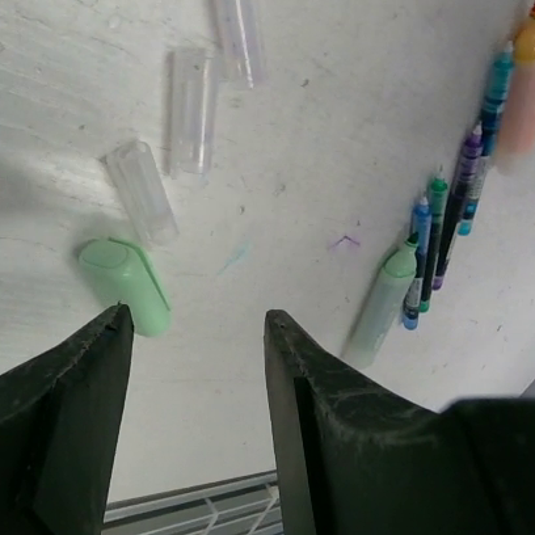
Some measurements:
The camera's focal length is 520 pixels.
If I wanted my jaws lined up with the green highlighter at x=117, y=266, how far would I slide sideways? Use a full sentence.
For the fingers to line up with the green highlighter at x=117, y=266, the hand should shift 2.7 cm to the left.
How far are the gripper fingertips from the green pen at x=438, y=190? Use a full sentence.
The gap between the jaw tips and the green pen at x=438, y=190 is about 19.0 cm.
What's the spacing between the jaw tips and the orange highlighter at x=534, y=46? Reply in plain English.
Distance from the fingertips to the orange highlighter at x=534, y=46: 21.7 cm.
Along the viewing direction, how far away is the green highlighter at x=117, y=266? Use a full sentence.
In this image, the depth of the green highlighter at x=117, y=266 is roughly 17.2 cm.
